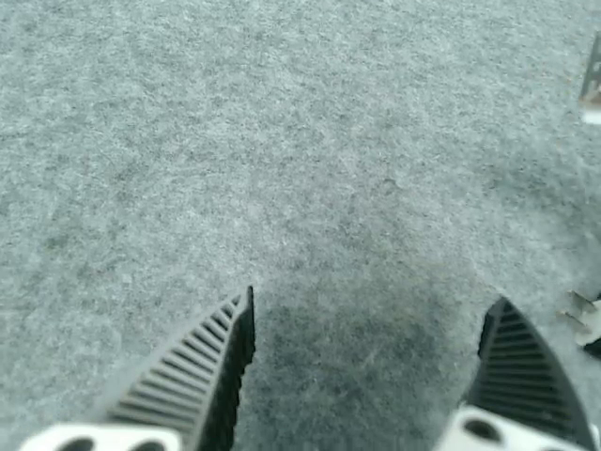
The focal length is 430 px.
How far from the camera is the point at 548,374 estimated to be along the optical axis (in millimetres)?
87

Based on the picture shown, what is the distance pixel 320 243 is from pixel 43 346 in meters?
0.105

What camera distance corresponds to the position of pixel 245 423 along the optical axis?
148mm

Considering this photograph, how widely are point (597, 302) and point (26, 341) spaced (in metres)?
0.225

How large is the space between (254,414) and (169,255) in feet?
0.215

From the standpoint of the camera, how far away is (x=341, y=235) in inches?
6.87

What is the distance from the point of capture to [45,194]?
16.0 cm

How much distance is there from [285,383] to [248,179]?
0.264 feet

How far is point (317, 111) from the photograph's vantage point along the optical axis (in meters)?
0.191

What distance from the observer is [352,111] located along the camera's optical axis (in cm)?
19.3

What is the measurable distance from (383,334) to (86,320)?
4.30 inches

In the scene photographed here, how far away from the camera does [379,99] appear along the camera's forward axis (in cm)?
19.7

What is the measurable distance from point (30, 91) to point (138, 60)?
0.045 metres

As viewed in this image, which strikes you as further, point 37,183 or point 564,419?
point 37,183

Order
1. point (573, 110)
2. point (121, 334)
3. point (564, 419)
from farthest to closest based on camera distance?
point (573, 110) → point (121, 334) → point (564, 419)

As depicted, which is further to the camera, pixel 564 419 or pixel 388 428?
pixel 388 428

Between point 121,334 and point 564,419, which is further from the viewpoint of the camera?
point 121,334

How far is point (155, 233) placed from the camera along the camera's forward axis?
0.164 m

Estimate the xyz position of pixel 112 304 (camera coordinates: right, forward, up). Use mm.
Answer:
(-64, 153, -29)

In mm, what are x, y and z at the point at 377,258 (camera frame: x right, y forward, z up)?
(36, 174, -14)

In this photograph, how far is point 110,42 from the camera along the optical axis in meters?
0.186

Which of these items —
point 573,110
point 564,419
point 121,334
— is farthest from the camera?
point 573,110

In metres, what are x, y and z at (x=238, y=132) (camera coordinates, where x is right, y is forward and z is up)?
(-0.022, 0.183, 0.039)
